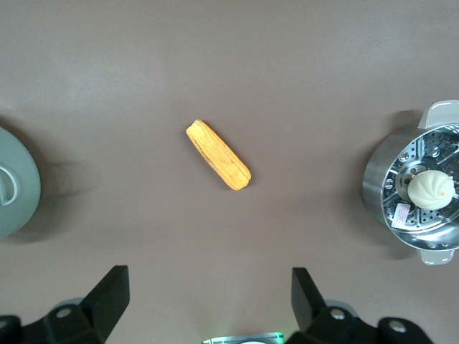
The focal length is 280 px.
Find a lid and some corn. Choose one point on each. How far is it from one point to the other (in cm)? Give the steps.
Lid: pixel (19, 177), depth ≈ 49.4 cm
Corn: pixel (225, 163), depth ≈ 51.5 cm
Gap in the image plane ≈ 37.1 cm
Depth gap = 51.5 - 49.4 = 2.1 cm
Distance = √(gap in the image plane² + depth gap²) = √(37.1² + 2.1²) = 37.2 cm
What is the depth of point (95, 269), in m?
0.613
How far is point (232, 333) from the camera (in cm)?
65.1
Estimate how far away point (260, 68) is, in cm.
51.5
